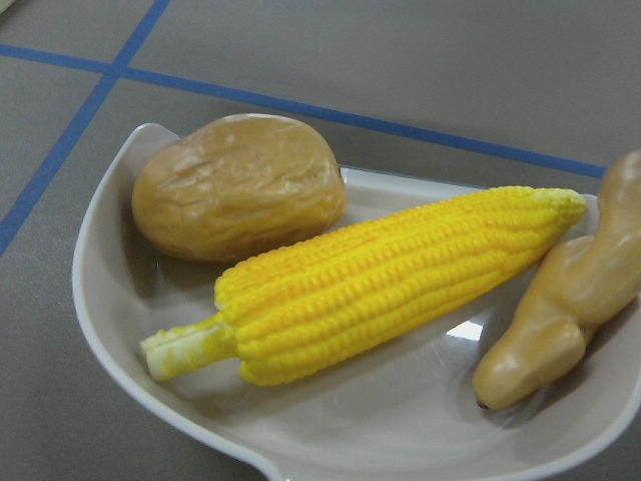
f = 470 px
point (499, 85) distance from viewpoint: 31.5 cm
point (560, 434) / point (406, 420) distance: 5.9 cm
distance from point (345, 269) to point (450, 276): 4.6 cm
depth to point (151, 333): 20.1 cm
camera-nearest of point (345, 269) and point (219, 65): point (345, 269)
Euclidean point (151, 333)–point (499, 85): 26.8 cm
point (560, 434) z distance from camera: 18.0 cm
